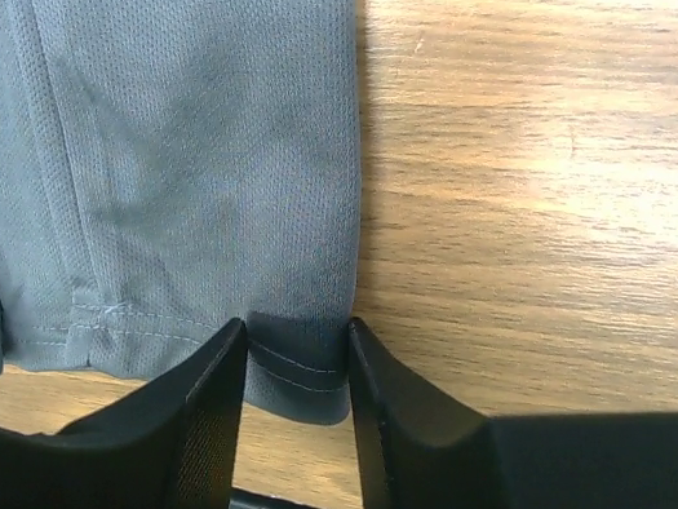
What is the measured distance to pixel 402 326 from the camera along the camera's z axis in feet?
0.48

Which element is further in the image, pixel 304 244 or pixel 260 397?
pixel 260 397

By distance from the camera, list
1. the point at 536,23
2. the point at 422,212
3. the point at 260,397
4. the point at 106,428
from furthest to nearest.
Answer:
the point at 260,397, the point at 422,212, the point at 536,23, the point at 106,428

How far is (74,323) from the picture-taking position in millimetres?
169

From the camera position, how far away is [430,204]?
0.13m

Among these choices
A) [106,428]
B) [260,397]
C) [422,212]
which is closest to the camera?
[106,428]

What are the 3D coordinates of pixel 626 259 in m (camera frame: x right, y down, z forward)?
(0.070, 0.001, 0.125)

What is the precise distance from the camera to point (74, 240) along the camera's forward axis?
0.515 feet

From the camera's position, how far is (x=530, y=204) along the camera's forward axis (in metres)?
0.13

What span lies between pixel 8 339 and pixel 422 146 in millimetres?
167

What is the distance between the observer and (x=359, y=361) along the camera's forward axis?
115 millimetres

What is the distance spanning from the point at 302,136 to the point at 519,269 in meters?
0.07

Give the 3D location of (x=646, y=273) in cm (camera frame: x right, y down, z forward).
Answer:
(7.4, 0.5, 12.5)

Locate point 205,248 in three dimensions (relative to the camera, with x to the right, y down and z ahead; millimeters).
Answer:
(-40, -2, 149)

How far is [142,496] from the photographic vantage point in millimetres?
61

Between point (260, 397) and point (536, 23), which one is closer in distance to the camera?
point (536, 23)

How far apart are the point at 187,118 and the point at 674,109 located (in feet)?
0.38

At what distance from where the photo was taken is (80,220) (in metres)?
0.15

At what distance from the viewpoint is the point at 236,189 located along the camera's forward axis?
139 mm

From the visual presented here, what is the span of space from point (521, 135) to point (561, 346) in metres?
0.06

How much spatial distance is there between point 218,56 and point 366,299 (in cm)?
7.6

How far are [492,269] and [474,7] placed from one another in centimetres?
6.3

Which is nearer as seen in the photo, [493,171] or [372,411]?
[372,411]
